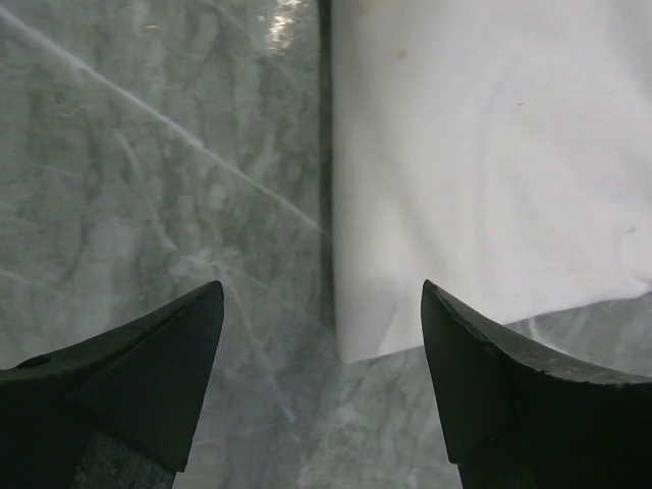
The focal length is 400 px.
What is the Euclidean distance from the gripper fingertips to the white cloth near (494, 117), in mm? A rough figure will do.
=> Around 105 mm.
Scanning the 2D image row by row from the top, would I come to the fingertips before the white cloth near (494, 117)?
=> No.
